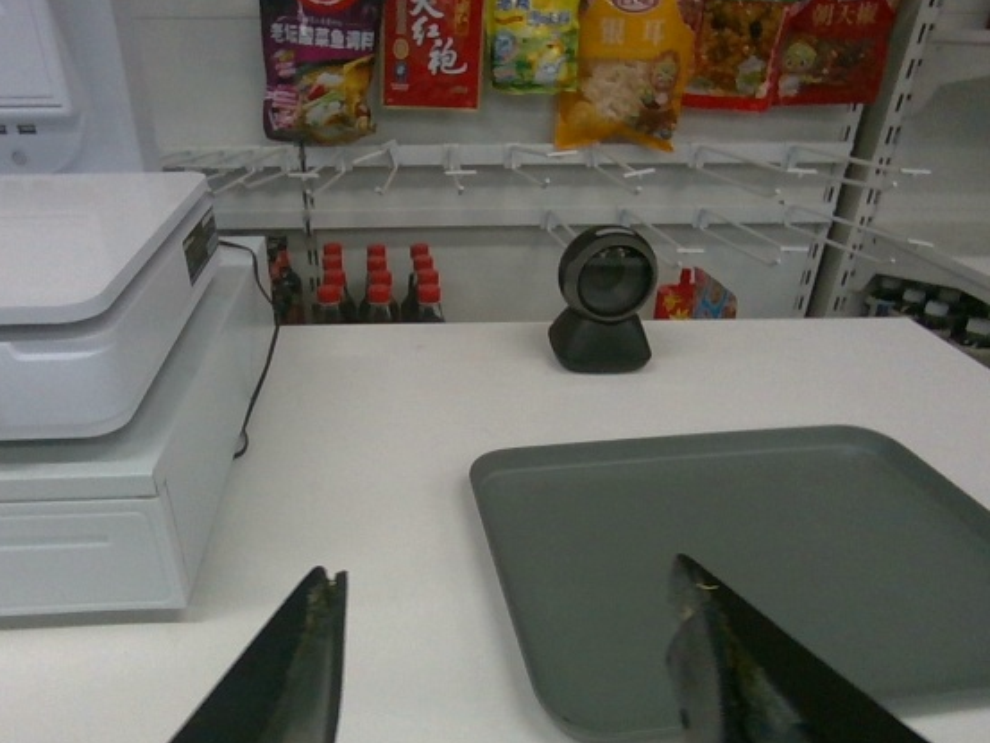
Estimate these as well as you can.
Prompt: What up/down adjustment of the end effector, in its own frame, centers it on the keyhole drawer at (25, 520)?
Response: down 16.3 centimeters

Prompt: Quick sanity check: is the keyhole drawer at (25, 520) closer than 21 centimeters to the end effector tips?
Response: no

